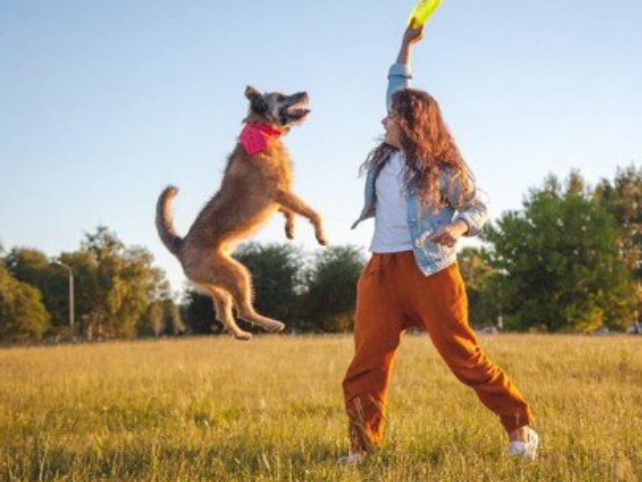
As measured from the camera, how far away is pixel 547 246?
52391 millimetres

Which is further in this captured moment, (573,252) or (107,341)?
(573,252)

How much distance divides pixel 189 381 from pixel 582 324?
149 feet

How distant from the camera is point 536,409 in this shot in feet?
24.6

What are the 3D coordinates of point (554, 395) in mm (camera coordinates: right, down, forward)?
(2953, 1959, 8416)

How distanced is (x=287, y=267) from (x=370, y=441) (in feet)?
24.9

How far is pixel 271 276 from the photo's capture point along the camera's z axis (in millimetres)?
11760

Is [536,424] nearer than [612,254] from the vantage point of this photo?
Yes

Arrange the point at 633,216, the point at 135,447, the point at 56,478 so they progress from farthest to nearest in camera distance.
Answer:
the point at 633,216, the point at 135,447, the point at 56,478

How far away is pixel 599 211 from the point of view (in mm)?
52850

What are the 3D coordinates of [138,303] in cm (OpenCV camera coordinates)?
(-1361, 469, 4987)

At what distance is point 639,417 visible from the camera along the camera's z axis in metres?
6.85

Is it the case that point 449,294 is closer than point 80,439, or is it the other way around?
point 449,294

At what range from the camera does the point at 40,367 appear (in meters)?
15.3

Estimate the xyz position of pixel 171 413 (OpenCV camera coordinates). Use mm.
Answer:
(-1776, 2053, 7952)

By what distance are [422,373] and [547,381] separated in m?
2.21

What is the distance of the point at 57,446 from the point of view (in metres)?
6.20

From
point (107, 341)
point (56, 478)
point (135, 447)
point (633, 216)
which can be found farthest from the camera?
point (633, 216)

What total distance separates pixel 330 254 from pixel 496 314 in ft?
145

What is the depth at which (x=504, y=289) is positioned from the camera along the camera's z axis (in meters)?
53.4

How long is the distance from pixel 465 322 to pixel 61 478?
3.20 metres

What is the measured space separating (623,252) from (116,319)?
1807 inches

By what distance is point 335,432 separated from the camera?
6305 millimetres
